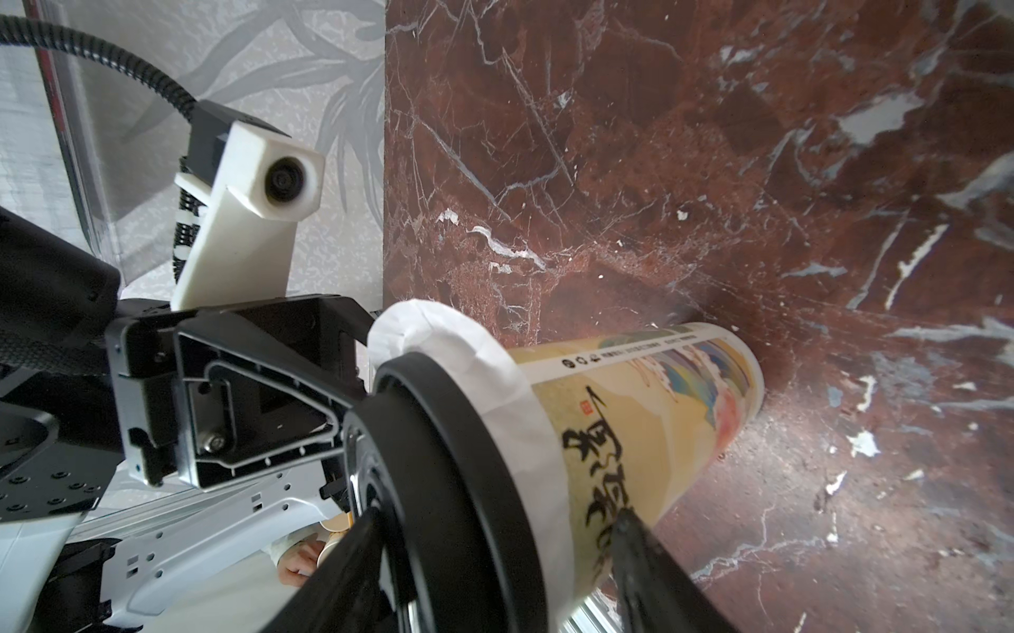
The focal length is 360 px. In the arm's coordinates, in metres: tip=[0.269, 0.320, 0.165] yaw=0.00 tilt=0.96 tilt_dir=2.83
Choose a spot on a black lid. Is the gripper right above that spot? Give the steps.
Black lid: at (456, 466)
Spot straight below the gripper: (743, 382)
Gap right in the picture ≈ 0.004 m
Gap up in the picture ≈ 0.022 m (measured in the arm's xy plane; from this camera angle, the point appears below the landing spot)
Picture right, in the arm's axes = (cos(yaw), sin(yaw)) = (cos(0.00), sin(0.00)) = (1.000, 0.000)
Picture up, in the arm's axes = (-sin(yaw), cos(yaw)) = (0.000, 1.000)
Move = gap right × picture right + gap up × picture up = 0.004 × (1.000, 0.000) + 0.022 × (0.000, 1.000) = (0.004, 0.022) m
Target = tip + move = (0.269, 0.320) + (0.004, 0.022) = (0.273, 0.342) m
Length of the move = √(0.004² + 0.022²) = 0.022 m
Lined up (within 0.02 m)? 0.022 ≥ 0.02, so no
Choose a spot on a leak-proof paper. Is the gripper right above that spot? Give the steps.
Leak-proof paper: at (439, 341)
Spot straight below the gripper: (743, 382)
Gap right in the picture ≈ -0.017 m
Gap up in the picture ≈ 0.043 m
Picture right, in the arm's axes = (cos(yaw), sin(yaw)) = (cos(0.00), sin(0.00)) = (1.000, 0.000)
Picture up, in the arm's axes = (-sin(yaw), cos(yaw)) = (0.000, 1.000)
Move = gap right × picture right + gap up × picture up = -0.017 × (1.000, 0.000) + 0.043 × (0.000, 1.000) = (-0.017, 0.043) m
Target = tip + move = (0.269, 0.320) + (-0.017, 0.043) = (0.252, 0.363) m
Length of the move = √((-0.017)² + 0.043²) = 0.046 m
Lined up (within 0.02 m)? 0.046 ≥ 0.02, so no
